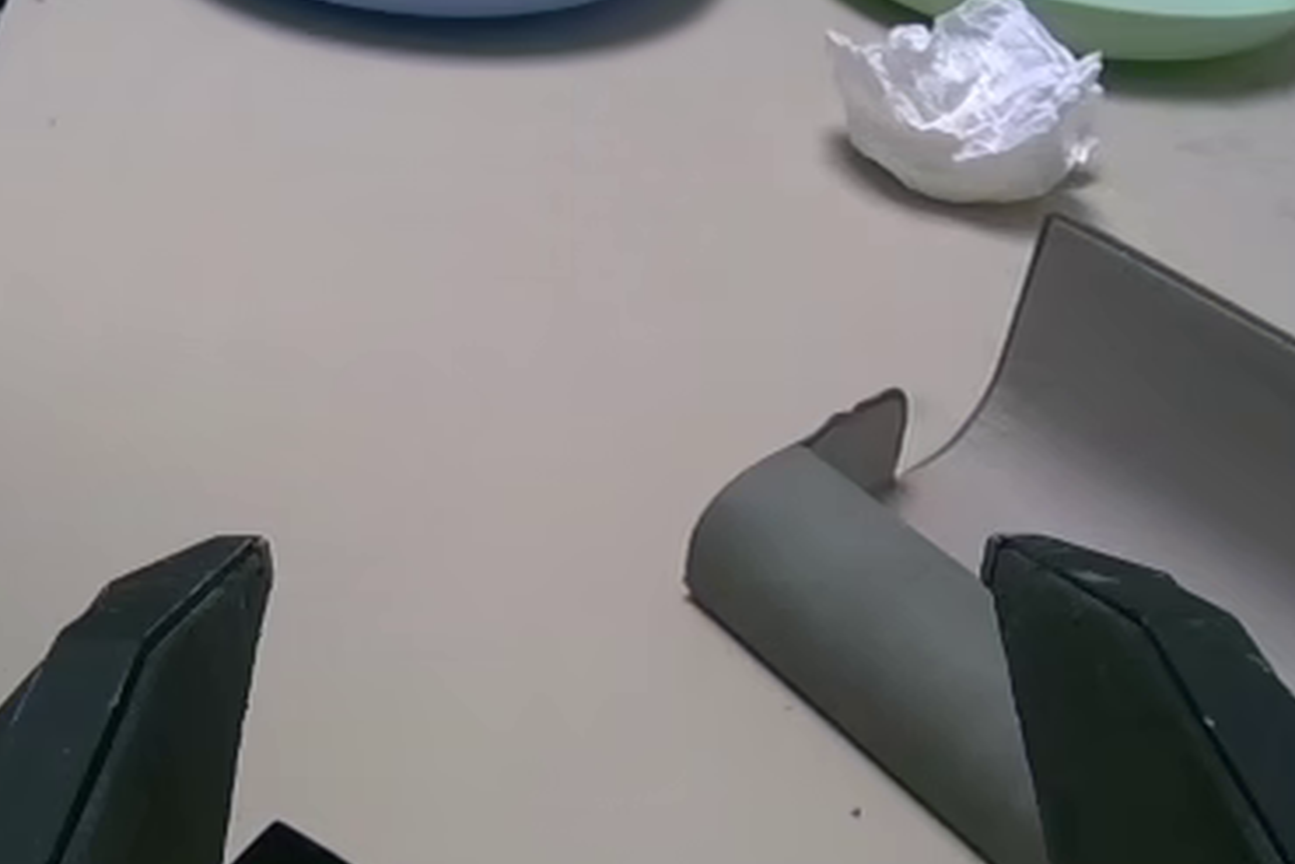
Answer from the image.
What's the grasp width for the tissue wad near <967, 103> in mm? Digits only.
61
I'd like the distance from the camera to the tissue wad near <967, 103>. Answer in mm. Digits only.
338
